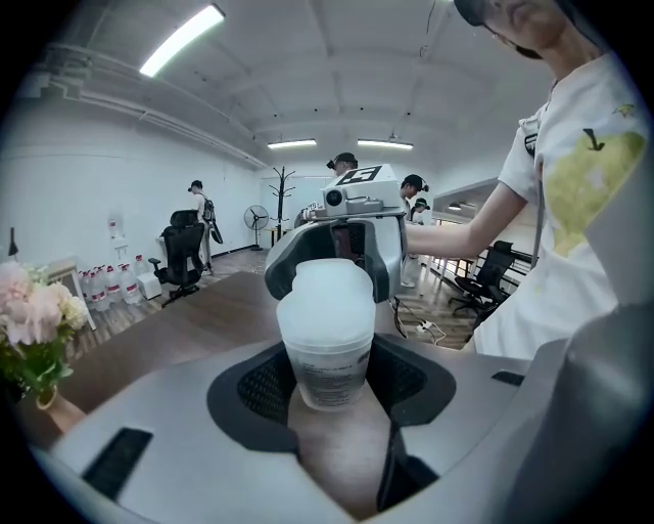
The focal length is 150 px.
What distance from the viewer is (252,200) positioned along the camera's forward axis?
14.447 ft

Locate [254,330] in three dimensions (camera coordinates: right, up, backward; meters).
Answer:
(-0.209, -0.201, -0.395)

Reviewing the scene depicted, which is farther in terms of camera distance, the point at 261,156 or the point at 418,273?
the point at 261,156

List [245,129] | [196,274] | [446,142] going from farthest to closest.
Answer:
1. [446,142]
2. [245,129]
3. [196,274]

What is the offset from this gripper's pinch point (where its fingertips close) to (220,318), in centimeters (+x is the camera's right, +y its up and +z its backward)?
(-34.7, -13.2, -30.0)

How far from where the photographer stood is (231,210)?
3609mm

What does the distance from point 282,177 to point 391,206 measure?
81.19 inches

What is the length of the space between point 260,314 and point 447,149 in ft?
16.771

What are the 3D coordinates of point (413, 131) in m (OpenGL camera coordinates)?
(2.076, 3.142, -2.852)

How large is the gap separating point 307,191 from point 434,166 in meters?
3.774

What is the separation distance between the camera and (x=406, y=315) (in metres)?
1.696

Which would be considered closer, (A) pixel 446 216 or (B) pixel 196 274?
(B) pixel 196 274

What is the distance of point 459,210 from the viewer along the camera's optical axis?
2999 mm

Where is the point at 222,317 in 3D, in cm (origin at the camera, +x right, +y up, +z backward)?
(-33.6, -18.4, -41.7)

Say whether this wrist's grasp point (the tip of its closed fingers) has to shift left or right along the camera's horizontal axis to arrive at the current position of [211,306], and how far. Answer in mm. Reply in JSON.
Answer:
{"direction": "left", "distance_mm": 422}

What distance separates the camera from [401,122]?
2.602 meters

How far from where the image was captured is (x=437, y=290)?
245.2 cm

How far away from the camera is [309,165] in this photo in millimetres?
4132

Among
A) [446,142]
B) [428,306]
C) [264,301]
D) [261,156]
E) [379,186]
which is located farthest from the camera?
[261,156]

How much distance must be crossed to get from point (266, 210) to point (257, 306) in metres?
4.687

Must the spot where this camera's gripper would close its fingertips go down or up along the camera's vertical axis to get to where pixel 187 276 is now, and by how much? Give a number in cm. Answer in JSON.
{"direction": "down", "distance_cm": 12.7}

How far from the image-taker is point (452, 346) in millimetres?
1151

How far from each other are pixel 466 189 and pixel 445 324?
2.755 m

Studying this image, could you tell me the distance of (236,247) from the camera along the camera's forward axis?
3.965 meters

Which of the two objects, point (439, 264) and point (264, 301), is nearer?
point (264, 301)

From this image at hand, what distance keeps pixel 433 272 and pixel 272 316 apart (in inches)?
163.59

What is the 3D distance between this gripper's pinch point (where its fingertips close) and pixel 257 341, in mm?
352
